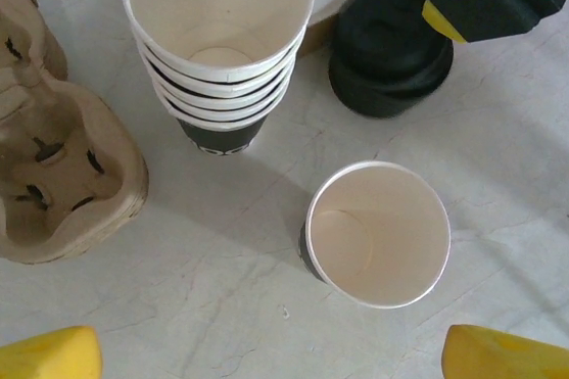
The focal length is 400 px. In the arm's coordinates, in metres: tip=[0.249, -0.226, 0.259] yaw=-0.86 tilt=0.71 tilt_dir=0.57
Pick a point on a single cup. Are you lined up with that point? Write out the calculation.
Single cup: pixel (376, 233)
Going straight down, the gripper lands at: (234, 311)
Error right in the picture: about 0.116 m
Error up in the picture: about 0.061 m
Picture right, in the arm's axes = (cos(yaw), sin(yaw)) = (cos(-0.86), sin(-0.86)) = (0.652, -0.758)
Picture up, in the arm's axes = (-sin(yaw), cos(yaw)) = (0.758, 0.652)
Move = error right * picture right + error up * picture up = 0.116 * (0.652, -0.758) + 0.061 * (0.758, 0.652) = (0.122, -0.048) m
New position = tip + move = (0.249, -0.226) + (0.122, -0.048) = (0.371, -0.274) m
Distance to move = sqrt(0.122^2 + (-0.048)^2) = 0.131 m
Lined up (within 0.02 m)? 0.131 >= 0.02, so no
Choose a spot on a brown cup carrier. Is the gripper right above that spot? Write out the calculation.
Brown cup carrier: pixel (39, 176)
Going straight down, the gripper lands at: (234, 311)
Error right in the picture: about -0.145 m
Error up in the picture: about 0.098 m
Picture right, in the arm's axes = (cos(yaw), sin(yaw)) = (cos(-0.86), sin(-0.86)) = (0.652, -0.758)
Picture up, in the arm's axes = (-sin(yaw), cos(yaw)) = (0.758, 0.652)
Move = error right * picture right + error up * picture up = -0.145 * (0.652, -0.758) + 0.098 * (0.758, 0.652) = (-0.020, 0.174) m
New position = tip + move = (0.249, -0.226) + (-0.020, 0.174) = (0.229, -0.052) m
Distance to move = sqrt((-0.020)^2 + 0.174^2) = 0.175 m
Lined up (within 0.02 m)? 0.175 >= 0.02, so no
